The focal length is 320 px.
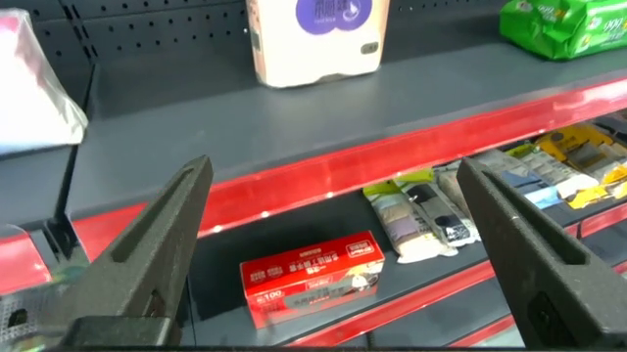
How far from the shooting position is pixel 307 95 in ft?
1.21

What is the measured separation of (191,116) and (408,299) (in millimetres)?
558

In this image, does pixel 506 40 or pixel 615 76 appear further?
pixel 506 40

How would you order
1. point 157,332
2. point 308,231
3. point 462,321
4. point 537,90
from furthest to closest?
point 462,321 > point 308,231 > point 537,90 > point 157,332

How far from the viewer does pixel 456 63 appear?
428mm

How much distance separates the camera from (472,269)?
69.3 centimetres

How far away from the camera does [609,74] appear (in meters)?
0.39

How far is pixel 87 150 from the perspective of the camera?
302 millimetres

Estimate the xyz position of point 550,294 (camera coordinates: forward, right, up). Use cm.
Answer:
(7.7, 5.9, -2.8)

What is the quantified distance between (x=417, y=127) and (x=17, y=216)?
1.140ft

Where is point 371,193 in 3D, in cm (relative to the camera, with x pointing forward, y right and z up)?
(81.1, 15.4, -3.2)

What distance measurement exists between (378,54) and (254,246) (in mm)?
515

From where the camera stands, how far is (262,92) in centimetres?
37.6

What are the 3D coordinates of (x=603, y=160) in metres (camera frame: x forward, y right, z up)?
(0.822, 0.765, 0.051)

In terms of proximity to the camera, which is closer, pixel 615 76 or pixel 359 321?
pixel 615 76

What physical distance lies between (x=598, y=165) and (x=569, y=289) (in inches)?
40.06

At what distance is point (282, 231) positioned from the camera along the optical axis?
0.77m

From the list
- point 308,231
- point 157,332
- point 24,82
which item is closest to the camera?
point 157,332

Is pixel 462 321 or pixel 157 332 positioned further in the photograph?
pixel 462 321

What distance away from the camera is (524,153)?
34.93 inches

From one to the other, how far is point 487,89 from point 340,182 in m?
0.22

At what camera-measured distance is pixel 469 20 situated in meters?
0.56

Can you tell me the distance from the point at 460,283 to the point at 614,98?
454 mm
